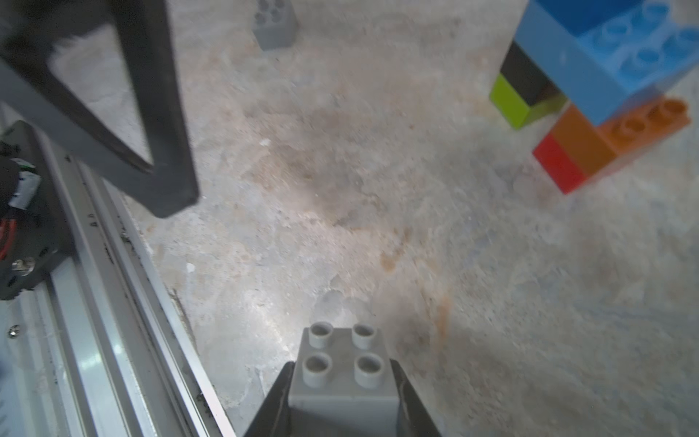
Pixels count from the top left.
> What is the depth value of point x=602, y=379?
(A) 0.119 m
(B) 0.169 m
(A)
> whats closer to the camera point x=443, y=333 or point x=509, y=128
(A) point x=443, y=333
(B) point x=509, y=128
(A)
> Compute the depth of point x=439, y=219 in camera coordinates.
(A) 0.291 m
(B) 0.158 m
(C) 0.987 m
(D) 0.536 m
(B)
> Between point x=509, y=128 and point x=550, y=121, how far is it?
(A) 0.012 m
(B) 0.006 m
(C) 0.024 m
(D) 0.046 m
(C)
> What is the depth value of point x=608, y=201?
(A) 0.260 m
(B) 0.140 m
(B)
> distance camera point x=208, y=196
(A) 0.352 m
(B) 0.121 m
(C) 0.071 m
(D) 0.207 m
(D)
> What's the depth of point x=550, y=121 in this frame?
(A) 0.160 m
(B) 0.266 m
(A)
